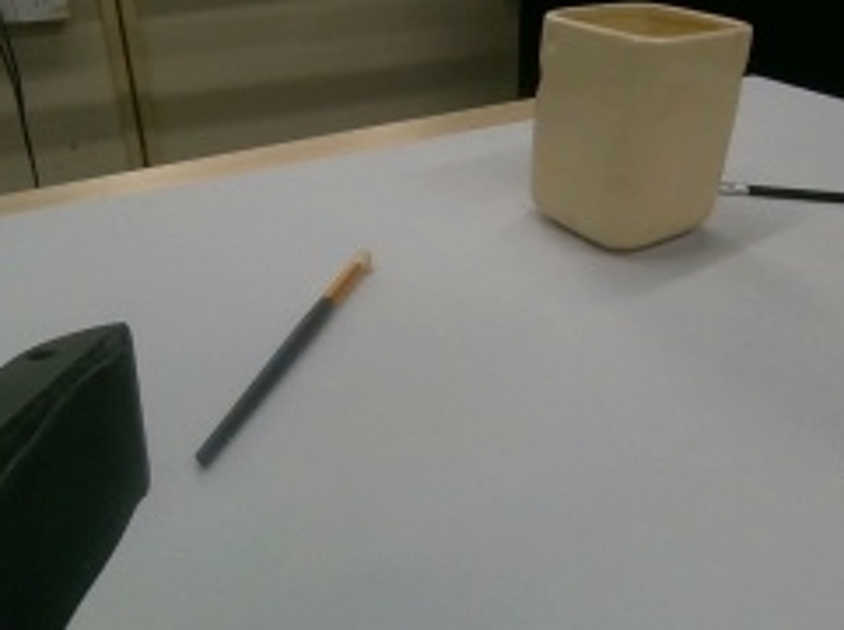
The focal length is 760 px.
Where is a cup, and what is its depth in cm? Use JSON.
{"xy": [642, 61], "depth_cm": 34.0}
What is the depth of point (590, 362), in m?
0.309
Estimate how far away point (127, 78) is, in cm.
141.7
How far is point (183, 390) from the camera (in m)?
0.288
